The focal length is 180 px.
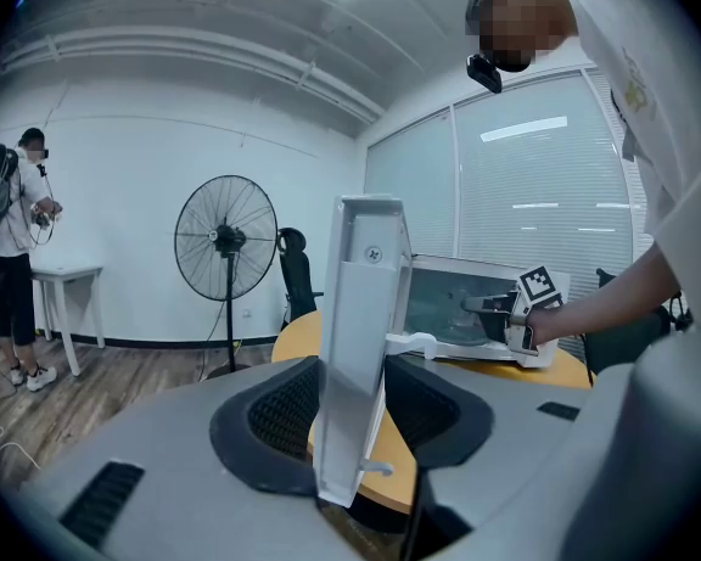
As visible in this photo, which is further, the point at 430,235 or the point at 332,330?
the point at 430,235

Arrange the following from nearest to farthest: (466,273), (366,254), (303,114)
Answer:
(366,254) → (466,273) → (303,114)

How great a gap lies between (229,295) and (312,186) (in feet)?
4.725

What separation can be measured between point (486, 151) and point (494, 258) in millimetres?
759

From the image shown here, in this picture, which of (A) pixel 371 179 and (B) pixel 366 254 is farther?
(A) pixel 371 179

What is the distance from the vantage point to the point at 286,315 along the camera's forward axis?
1442mm

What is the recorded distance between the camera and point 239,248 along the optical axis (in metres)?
1.033

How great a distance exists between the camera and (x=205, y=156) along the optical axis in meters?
1.209

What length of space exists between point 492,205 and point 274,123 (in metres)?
2.222

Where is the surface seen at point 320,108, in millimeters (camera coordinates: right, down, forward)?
(-385, -2194, 1776)

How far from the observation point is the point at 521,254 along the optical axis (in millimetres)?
841

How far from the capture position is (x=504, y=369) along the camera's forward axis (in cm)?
36.1

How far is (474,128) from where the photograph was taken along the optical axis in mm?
953

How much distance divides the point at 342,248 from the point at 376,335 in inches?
1.99

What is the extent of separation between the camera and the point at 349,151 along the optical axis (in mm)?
2072

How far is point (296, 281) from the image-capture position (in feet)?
4.055

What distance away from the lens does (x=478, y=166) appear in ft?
3.240

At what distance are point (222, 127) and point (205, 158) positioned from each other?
39.0 centimetres

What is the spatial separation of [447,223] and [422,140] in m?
0.850

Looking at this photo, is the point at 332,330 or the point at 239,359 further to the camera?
the point at 239,359

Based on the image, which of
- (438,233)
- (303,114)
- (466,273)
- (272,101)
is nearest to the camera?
(466,273)

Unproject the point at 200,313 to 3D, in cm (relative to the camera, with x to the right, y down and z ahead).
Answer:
(-139.9, 33.0, 143.3)

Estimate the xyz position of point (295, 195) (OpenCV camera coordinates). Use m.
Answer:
(-0.587, -0.896, 1.771)
